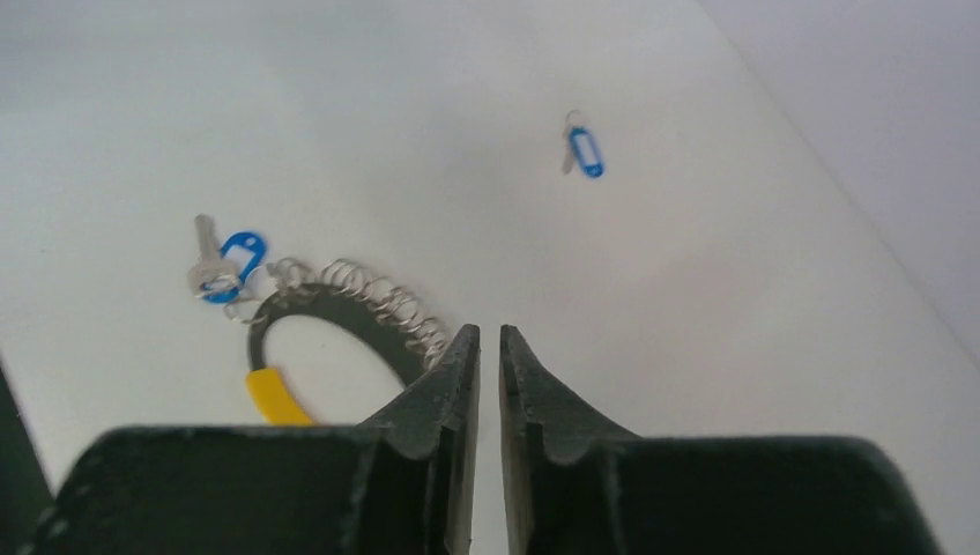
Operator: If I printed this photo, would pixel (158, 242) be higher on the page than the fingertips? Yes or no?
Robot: Yes.
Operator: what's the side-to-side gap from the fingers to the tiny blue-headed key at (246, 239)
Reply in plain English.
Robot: With respect to the gripper tips, the lateral displacement of the tiny blue-headed key at (246, 239) is 5.8 inches left.
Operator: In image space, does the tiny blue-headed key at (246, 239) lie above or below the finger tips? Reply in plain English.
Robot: In the camera image, the tiny blue-headed key at (246, 239) is above the finger tips.
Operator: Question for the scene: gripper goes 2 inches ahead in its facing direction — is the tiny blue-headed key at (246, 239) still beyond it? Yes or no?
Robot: yes
